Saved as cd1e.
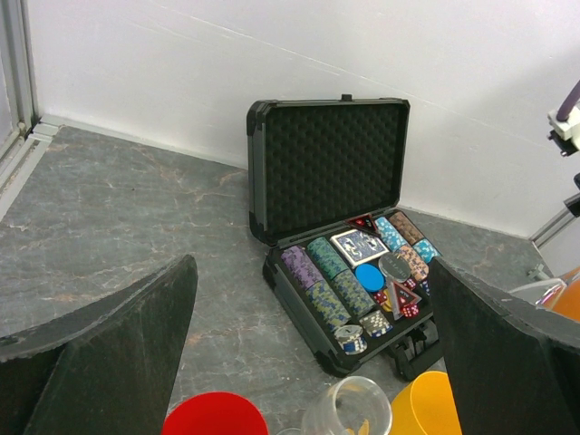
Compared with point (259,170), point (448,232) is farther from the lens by 0.322 m.
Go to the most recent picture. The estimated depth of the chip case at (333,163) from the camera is 0.657 m.
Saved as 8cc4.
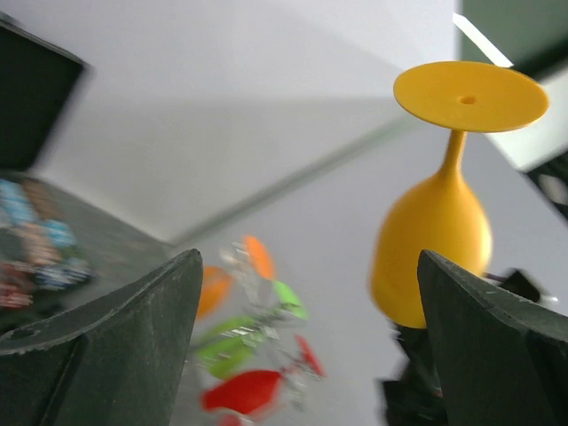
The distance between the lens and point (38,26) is 0.596 m.
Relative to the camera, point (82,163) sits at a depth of 0.816 m.
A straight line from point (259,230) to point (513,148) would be 0.804 m long.
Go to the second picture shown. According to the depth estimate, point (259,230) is 1.131 m from the camera.
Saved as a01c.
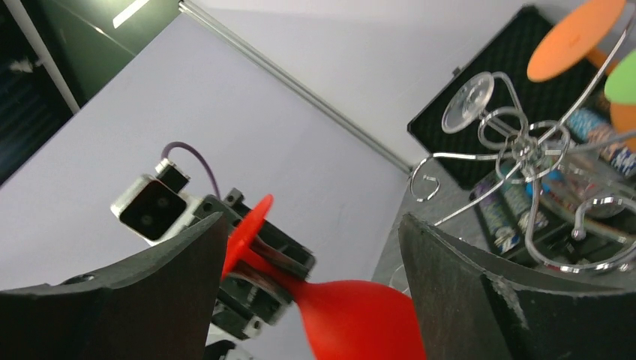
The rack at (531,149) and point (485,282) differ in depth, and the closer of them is point (485,282).
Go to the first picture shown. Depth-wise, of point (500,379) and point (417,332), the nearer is point (500,379).
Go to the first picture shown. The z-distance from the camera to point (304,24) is 0.629 m.
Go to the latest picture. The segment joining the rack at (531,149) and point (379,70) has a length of 0.721 m.
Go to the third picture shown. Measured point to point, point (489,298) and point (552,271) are 0.551 m apart.
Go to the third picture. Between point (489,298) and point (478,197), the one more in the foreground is point (489,298).
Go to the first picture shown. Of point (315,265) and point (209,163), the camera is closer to point (315,265).
